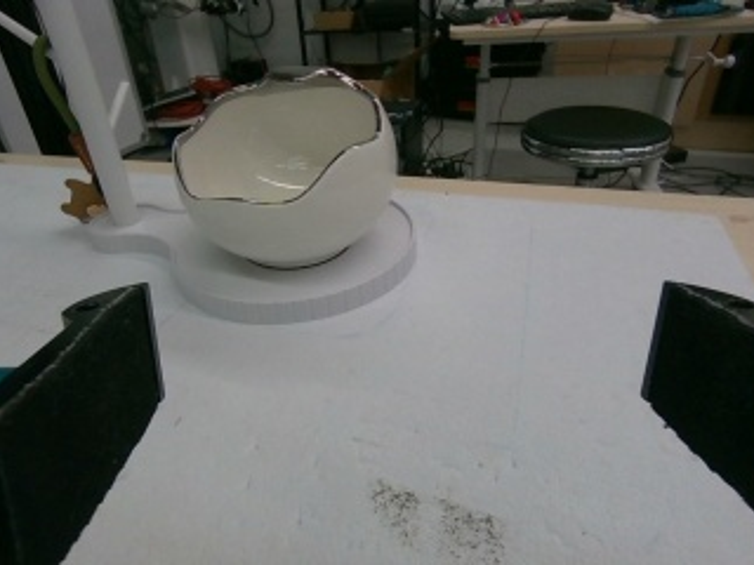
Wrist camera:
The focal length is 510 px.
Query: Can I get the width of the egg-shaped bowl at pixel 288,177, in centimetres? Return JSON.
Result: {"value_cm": 12.4}
